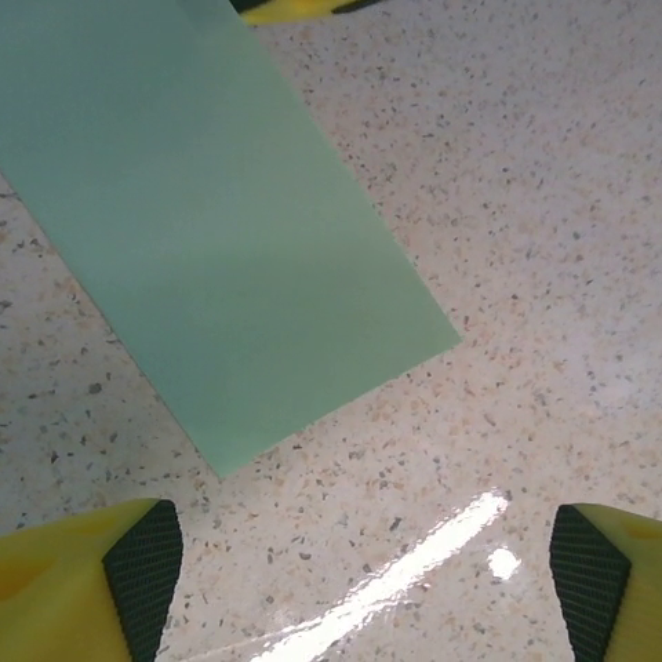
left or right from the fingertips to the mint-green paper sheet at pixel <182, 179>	left
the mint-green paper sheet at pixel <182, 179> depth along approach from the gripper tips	12.1 centimeters
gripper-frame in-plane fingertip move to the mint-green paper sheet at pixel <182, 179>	left: 6.5 centimeters; up: 3.5 centimeters
